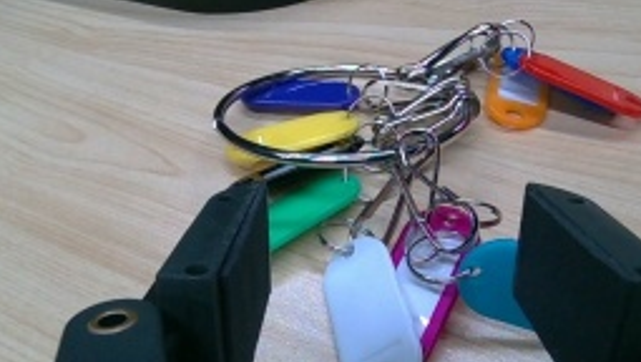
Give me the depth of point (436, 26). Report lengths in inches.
Around 9.6 inches.

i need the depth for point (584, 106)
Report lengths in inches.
I'd estimate 7.7 inches.

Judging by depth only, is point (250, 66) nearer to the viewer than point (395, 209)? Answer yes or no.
no

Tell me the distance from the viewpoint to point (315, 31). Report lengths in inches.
The depth is 10.0 inches.

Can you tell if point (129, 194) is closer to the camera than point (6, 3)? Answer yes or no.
yes

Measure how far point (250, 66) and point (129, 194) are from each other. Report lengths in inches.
~3.2 inches

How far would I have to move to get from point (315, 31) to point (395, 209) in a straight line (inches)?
5.1 inches or so.

